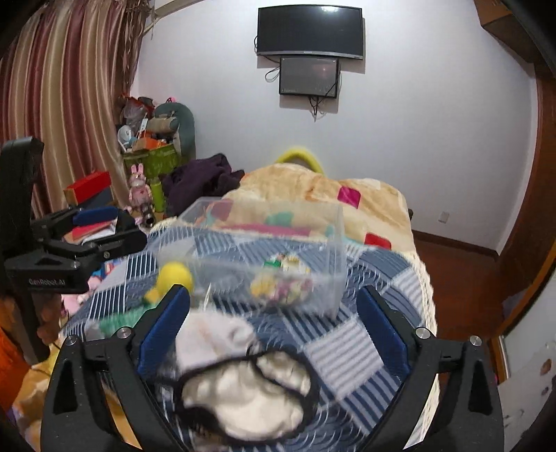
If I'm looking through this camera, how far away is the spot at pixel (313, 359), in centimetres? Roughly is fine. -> I'd say 20 cm.
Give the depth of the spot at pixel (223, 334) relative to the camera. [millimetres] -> That's 177 mm.
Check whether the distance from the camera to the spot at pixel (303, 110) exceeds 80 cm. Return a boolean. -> true
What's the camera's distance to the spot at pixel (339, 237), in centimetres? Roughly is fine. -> About 27 cm from the camera.
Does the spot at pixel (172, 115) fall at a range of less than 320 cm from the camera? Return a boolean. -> true
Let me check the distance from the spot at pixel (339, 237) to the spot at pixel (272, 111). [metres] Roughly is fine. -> About 1.45 m.
